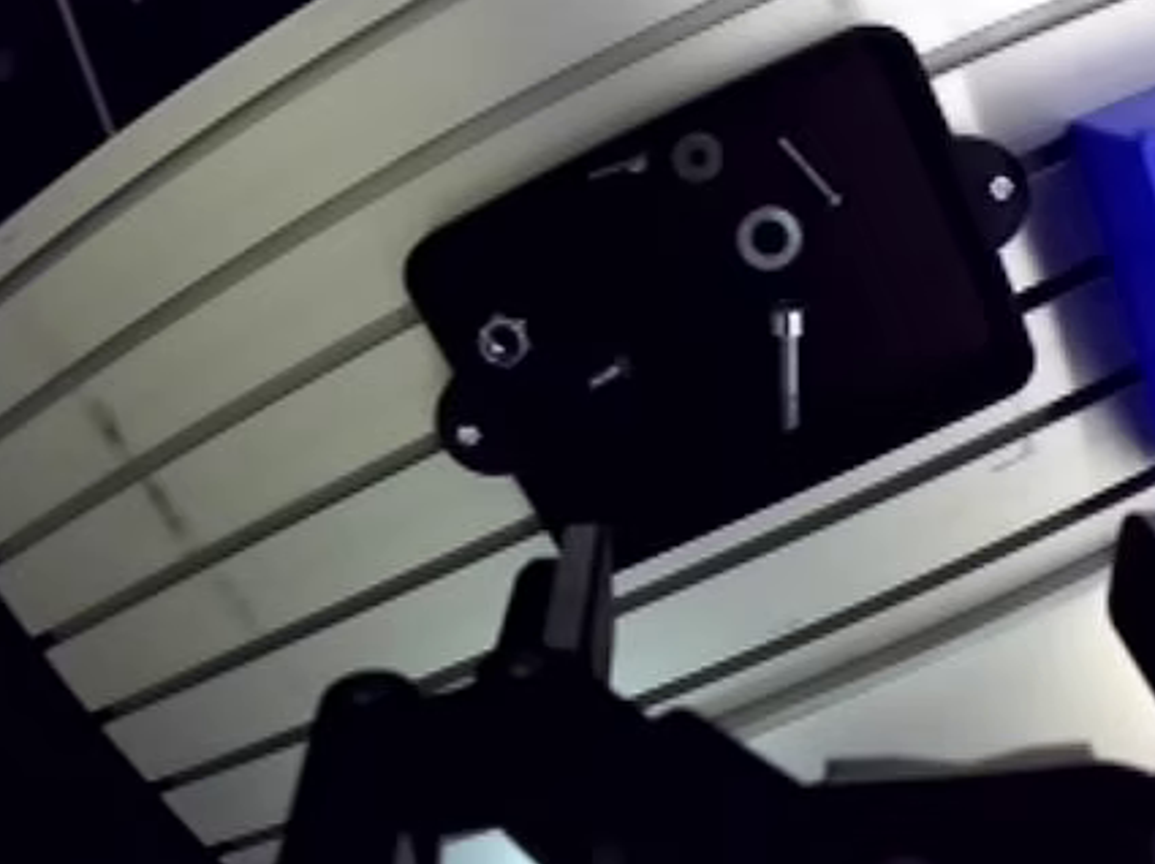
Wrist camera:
If a tape measure were stretched from the thin pin to the nut at column 506, row 343, which way would it unroll in the image, left or right?
Answer: left
If this photo were printed and then turned round through a full circle, which side would the thin pin be on, left or right?
Answer: right
Which way could the nut at column 506, row 343 slide in the image and risk hitting the smaller washer at column 697, row 161, right or left?
Answer: right
